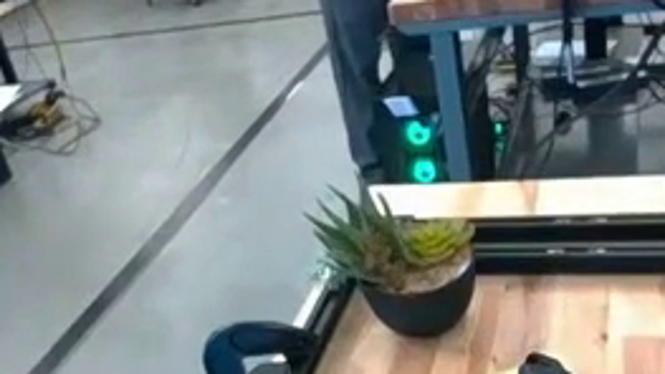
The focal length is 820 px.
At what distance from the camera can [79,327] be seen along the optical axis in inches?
95.90

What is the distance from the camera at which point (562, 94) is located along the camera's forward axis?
8.305 ft

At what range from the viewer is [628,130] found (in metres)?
2.70

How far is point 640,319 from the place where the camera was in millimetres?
643

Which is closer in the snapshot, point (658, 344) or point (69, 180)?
point (658, 344)

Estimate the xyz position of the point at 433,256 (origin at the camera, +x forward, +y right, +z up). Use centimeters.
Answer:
(66.7, 8.3, -5.8)

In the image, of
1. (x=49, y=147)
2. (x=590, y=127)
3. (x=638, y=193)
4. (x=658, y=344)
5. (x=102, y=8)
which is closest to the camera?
(x=658, y=344)

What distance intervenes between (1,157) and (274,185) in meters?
1.40

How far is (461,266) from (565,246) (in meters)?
0.13

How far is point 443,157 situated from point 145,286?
3.389 feet

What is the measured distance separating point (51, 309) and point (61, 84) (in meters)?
2.38

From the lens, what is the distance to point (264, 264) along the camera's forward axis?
2544 millimetres

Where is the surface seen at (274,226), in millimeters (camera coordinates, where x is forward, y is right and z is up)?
(2763, -195, -137)

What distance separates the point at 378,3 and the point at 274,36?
9.624 feet

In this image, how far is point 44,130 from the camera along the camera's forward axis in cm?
419.4

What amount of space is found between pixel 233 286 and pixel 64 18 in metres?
4.15

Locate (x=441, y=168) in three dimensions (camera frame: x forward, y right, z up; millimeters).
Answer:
(2209, 291, 47)

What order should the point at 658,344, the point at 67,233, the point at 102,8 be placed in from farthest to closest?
the point at 102,8
the point at 67,233
the point at 658,344

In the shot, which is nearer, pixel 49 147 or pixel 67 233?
pixel 67 233

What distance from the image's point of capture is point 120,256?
279.8cm

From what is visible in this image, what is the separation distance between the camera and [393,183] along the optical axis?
2.32 metres

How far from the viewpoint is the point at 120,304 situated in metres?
2.50

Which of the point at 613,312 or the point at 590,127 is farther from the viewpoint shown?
the point at 590,127
